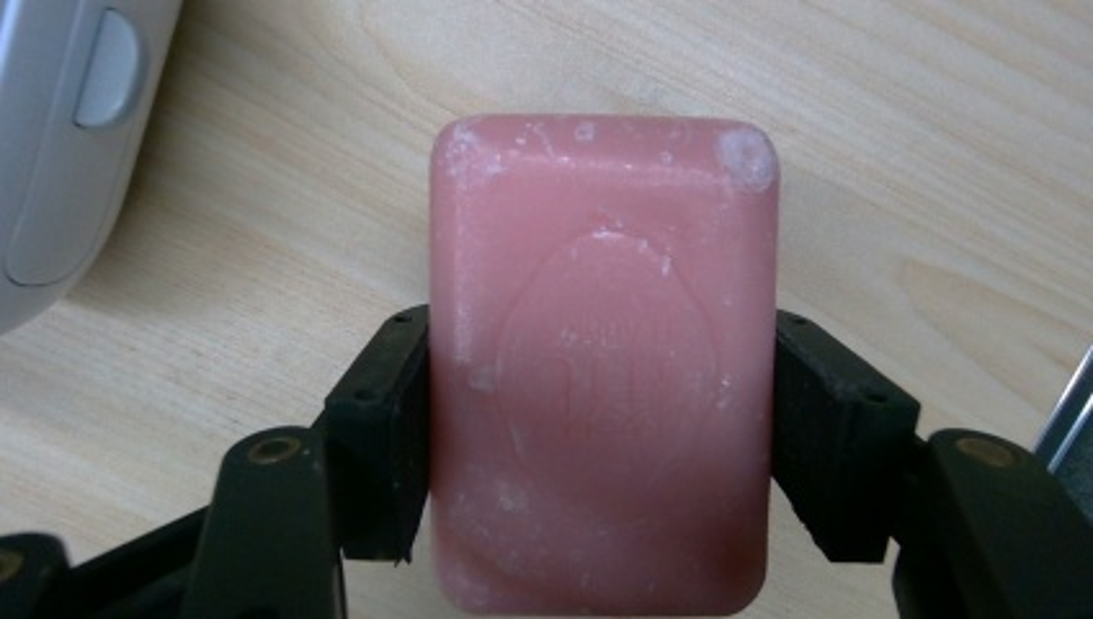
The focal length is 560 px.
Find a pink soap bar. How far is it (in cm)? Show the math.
Pixel: (604, 212)
Endpoints: (431, 364), (772, 364)
Size in the image = 772 - 431 = 341 px
Actual size ~ 4.9 cm
Distance from the camera = focal length * actual size / size in the image = 560 * 4.9 / 341 = 8.0 cm
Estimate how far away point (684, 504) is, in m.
0.078
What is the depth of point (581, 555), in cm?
7.8
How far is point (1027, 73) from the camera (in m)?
0.142
